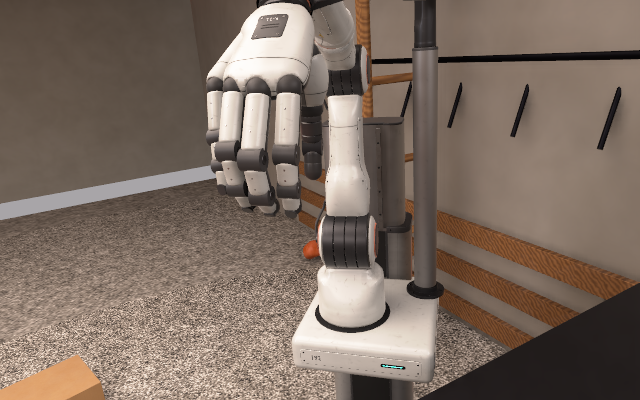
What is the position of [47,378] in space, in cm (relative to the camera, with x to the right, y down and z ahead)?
(-122.7, 80.3, 207.7)

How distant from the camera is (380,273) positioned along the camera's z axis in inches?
39.62

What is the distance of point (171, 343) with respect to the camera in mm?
2473

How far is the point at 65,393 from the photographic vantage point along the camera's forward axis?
6.472 feet

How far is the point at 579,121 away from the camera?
1.671m

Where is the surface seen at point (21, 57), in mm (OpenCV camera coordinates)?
(-3331, -1590, 5150)

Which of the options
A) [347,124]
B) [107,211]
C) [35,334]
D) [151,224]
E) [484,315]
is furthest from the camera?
[107,211]

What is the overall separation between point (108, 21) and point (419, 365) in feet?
19.203

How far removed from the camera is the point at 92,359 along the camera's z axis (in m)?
2.388

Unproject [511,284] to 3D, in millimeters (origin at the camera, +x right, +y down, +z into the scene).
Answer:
(865, 382, 2084)

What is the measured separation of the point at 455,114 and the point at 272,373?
1.501 m

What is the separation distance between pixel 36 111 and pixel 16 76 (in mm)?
415

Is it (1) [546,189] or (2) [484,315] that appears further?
(2) [484,315]

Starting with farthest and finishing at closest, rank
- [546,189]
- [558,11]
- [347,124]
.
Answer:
[546,189] > [558,11] > [347,124]

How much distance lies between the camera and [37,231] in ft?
14.283

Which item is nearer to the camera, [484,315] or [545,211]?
[545,211]

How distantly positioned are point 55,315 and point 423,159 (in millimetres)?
2734

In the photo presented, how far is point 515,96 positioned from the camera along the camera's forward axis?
188.1cm

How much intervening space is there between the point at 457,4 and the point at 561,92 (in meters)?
0.639

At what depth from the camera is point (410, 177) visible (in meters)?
2.579

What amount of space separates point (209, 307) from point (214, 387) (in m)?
0.738

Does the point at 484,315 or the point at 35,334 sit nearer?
the point at 484,315

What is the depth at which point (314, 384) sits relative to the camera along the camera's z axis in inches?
82.31
